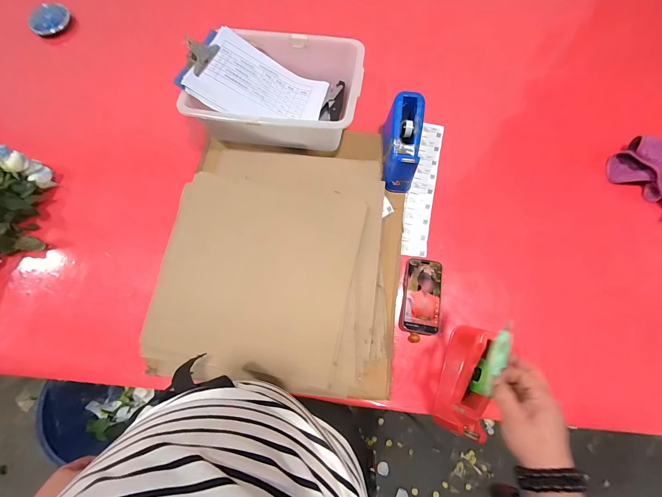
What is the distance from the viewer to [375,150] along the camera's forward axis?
744 millimetres

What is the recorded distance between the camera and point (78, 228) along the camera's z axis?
2.431 ft

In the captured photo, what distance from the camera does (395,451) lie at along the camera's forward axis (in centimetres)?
123.8

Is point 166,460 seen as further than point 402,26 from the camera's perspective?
No

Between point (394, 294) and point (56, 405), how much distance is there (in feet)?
4.075

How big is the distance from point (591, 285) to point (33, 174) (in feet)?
4.552

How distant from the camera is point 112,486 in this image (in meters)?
0.232

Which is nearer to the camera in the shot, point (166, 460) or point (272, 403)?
point (166, 460)

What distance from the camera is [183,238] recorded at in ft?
2.097

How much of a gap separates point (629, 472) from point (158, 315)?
6.276 feet

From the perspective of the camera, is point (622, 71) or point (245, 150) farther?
point (622, 71)

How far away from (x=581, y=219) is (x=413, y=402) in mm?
604

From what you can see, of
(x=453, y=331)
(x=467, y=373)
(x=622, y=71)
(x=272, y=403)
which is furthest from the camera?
(x=622, y=71)

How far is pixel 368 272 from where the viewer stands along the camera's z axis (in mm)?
629

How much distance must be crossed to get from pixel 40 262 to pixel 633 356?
140.8cm

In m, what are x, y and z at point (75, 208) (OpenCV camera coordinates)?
(-0.669, -0.104, 0.756)

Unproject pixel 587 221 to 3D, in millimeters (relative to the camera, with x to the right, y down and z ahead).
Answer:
(635, -67, 715)

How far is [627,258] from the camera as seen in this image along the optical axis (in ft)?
2.245

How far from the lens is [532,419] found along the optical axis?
360mm

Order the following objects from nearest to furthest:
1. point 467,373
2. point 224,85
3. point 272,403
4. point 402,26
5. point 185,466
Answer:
point 185,466 < point 272,403 < point 467,373 < point 224,85 < point 402,26

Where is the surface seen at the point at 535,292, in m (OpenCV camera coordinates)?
(0.483, 0.103, 0.682)

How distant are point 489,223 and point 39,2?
146.5cm

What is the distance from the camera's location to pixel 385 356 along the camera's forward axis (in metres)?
0.598
